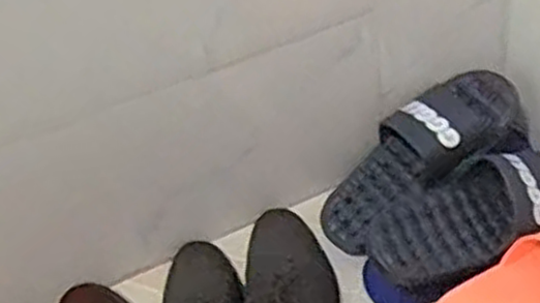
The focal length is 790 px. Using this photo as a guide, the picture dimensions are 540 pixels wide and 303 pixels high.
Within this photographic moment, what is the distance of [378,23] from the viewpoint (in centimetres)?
82.3

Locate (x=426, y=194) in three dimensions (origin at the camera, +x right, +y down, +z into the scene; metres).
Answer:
(0.172, 0.048, 0.856)

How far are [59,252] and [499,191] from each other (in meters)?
0.484

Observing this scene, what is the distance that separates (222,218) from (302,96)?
191 mm

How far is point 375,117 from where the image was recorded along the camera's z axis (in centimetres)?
92.1

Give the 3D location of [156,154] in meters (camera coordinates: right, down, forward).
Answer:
(-0.118, 0.003, 0.838)

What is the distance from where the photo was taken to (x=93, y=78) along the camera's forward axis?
0.736 meters

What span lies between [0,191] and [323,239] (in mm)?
365

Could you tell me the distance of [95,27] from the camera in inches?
27.61

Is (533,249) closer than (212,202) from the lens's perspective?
Yes

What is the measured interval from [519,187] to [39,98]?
1.617 ft

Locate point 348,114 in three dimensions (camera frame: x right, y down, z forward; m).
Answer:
(0.091, -0.043, 0.908)

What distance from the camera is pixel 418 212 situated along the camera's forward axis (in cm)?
85.5

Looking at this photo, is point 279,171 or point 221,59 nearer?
point 221,59

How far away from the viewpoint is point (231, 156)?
88.8 centimetres

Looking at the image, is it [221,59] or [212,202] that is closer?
[221,59]

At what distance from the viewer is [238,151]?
0.887 metres

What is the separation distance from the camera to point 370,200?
90.6 centimetres

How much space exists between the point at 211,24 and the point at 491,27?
1.084 ft

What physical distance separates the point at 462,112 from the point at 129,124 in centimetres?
37.3

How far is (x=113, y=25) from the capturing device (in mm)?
710
